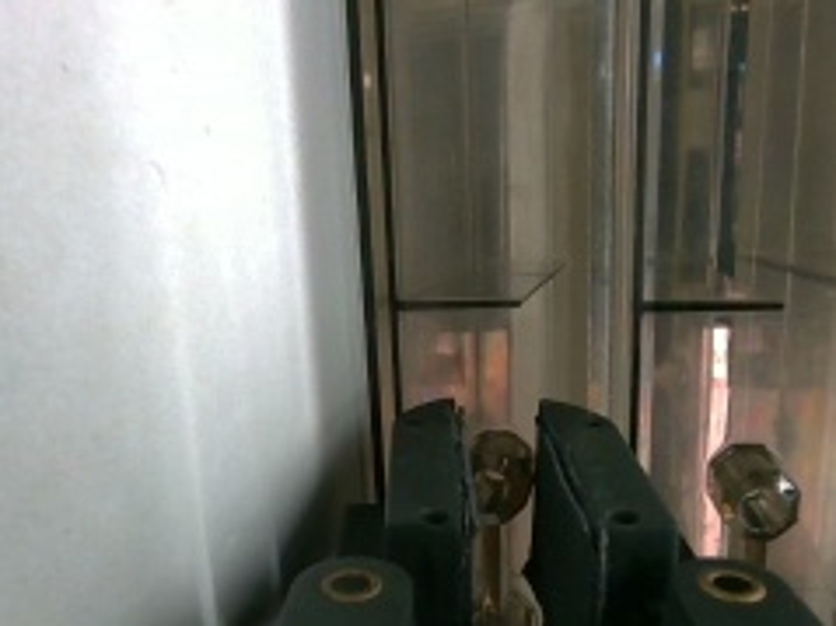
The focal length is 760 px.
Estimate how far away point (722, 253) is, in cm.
9.7
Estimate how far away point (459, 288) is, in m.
0.10
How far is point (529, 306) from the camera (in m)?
0.10
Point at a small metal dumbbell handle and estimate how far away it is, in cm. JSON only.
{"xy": [750, 484], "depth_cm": 9.5}
